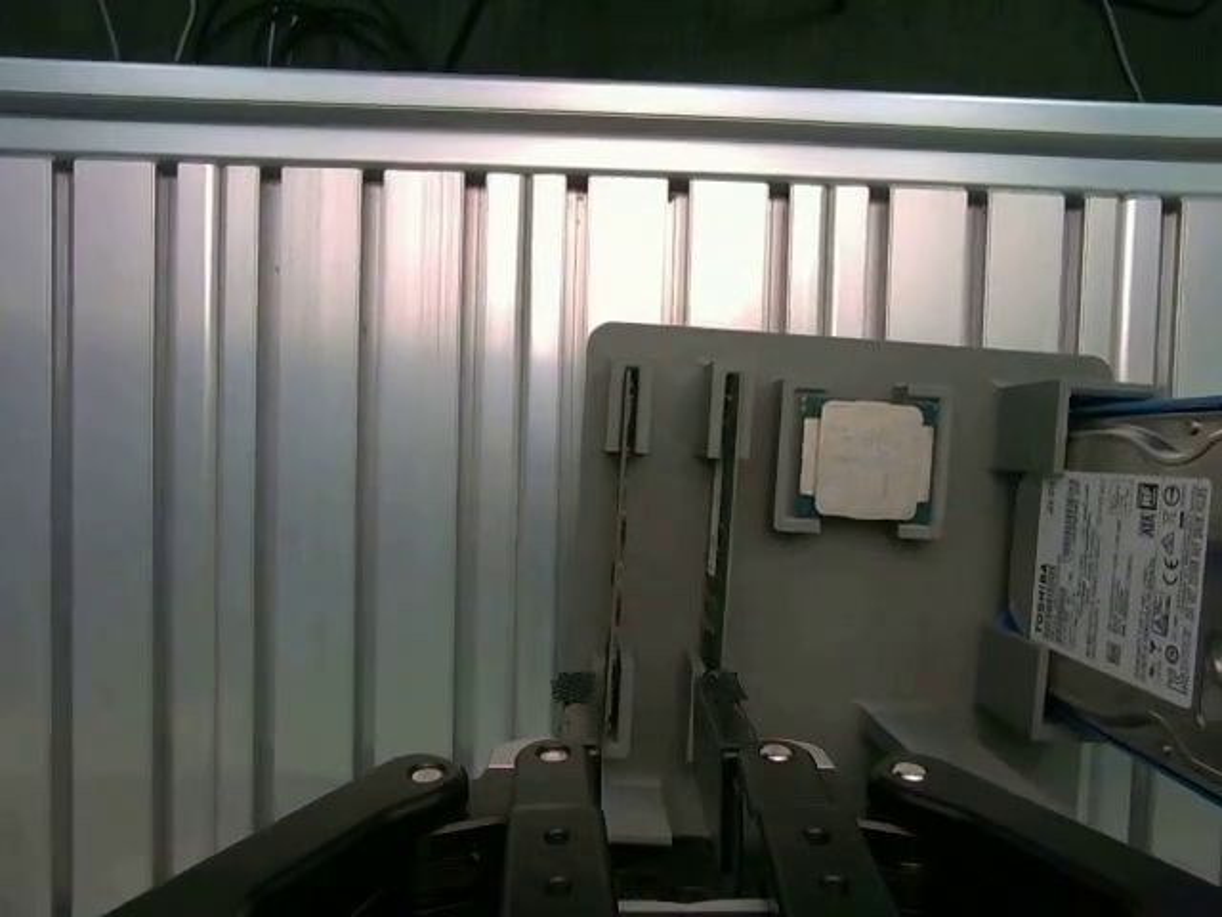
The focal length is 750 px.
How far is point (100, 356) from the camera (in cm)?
29.1
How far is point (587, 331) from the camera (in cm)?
29.6
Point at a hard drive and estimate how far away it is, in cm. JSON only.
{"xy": [1123, 574], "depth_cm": 22.6}
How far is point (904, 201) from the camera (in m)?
0.30
